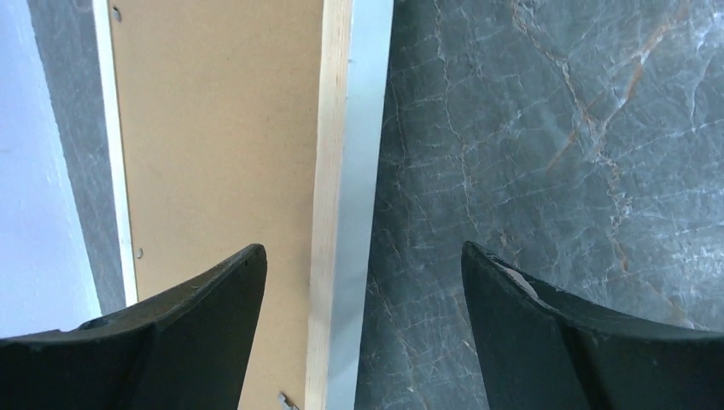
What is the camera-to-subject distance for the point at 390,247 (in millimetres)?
228

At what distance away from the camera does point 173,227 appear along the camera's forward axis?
337 mm

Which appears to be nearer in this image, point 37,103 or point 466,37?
point 466,37

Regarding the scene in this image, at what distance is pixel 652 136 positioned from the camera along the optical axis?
149mm

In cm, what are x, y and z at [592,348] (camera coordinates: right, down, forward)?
(3.8, 2.4, 6.2)

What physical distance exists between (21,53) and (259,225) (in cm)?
49.4

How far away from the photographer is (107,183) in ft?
1.426

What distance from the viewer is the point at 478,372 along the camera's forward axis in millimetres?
209

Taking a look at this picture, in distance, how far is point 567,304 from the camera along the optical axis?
8.5cm

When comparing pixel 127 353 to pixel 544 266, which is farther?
pixel 544 266

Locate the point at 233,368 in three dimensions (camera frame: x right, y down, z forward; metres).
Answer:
(-0.040, 0.049, 0.111)

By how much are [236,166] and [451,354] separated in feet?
0.625

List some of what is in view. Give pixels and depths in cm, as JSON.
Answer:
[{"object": "board", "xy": [214, 129], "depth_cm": 27.2}]

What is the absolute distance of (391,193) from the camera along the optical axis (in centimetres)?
22.2

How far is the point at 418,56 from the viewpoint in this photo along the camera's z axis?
0.198 m

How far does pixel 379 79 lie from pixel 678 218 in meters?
0.134

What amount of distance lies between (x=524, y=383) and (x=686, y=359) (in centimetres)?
5.0

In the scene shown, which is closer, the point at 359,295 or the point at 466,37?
the point at 359,295
